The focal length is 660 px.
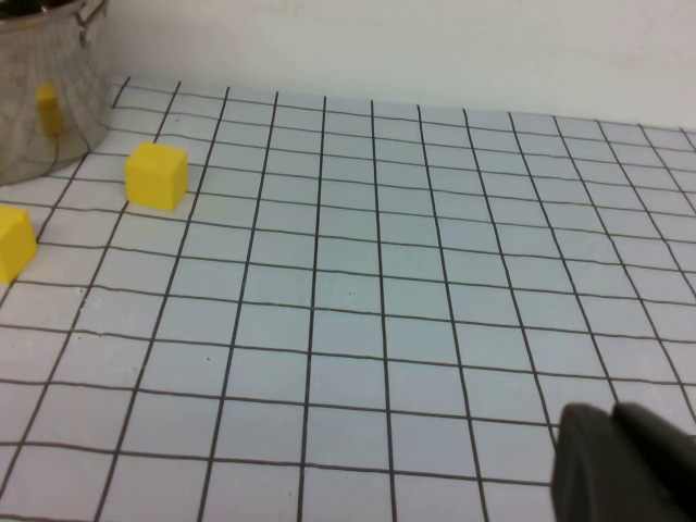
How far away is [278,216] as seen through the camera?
1.718ft

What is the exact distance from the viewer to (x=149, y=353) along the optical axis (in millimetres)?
401

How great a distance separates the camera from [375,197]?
563mm

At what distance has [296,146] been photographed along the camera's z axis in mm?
605

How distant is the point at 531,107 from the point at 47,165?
48.9 cm

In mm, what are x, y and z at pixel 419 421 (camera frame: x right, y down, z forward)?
(43, 87, 391)

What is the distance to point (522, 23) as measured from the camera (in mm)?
658

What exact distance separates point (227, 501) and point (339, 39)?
1.581ft

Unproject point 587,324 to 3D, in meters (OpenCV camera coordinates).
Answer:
(0.174, 0.036, 0.478)

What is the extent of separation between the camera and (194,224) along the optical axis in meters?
0.501

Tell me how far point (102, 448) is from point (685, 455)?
31.8 centimetres

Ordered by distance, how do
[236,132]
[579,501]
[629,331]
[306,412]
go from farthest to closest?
[236,132], [629,331], [306,412], [579,501]

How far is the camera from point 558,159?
65.4 centimetres

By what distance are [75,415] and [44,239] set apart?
16.0 centimetres

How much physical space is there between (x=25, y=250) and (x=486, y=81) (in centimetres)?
48.2

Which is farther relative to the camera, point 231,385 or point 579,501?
point 231,385

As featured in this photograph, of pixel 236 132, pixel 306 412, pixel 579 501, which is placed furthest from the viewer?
pixel 236 132

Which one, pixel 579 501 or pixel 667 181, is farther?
pixel 667 181

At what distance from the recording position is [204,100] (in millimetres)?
641

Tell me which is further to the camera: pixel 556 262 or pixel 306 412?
pixel 556 262

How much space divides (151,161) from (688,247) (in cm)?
45.1

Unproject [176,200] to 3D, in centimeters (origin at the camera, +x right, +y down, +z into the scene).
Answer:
(-13.2, -5.8, 51.6)

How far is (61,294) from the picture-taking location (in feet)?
1.410
